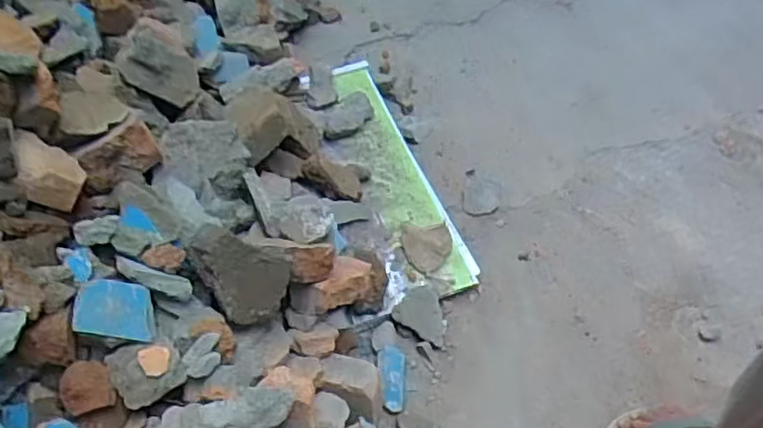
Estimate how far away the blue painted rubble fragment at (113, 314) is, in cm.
65.5
